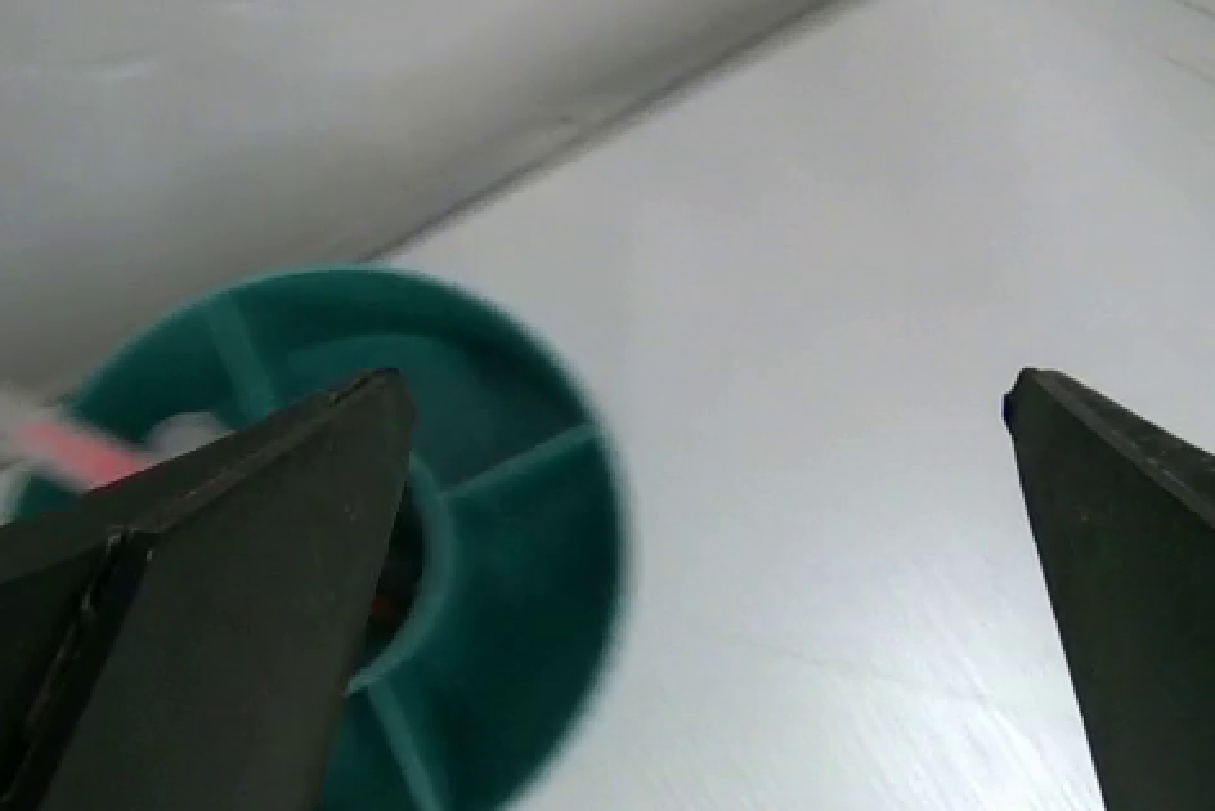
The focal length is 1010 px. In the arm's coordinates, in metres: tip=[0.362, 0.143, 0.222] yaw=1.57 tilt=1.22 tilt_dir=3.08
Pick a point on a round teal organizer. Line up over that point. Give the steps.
Round teal organizer: at (469, 688)
Where the gripper would land: (630, 520)
Error right in the picture ≈ -0.049 m
Error up in the picture ≈ -0.052 m
Picture right, in the arm's axes = (cos(yaw), sin(yaw)) = (cos(1.57), sin(1.57)) = (0.001, 1.000)
Picture up, in the arm's axes = (-sin(yaw), cos(yaw)) = (-1.000, 0.001)
Move = error right × picture right + error up × picture up = -0.049 × (0.001, 1.000) + (-0.052) × (-1.000, 0.001) = (0.052, -0.049) m
Target = tip + move = (0.362, 0.143) + (0.052, -0.049) = (0.414, 0.094) m
Distance to move = √(0.052² + (-0.049)²) = 0.071 m
Lined up already (within 0.02 m)? 0.071 ≥ 0.02, so no
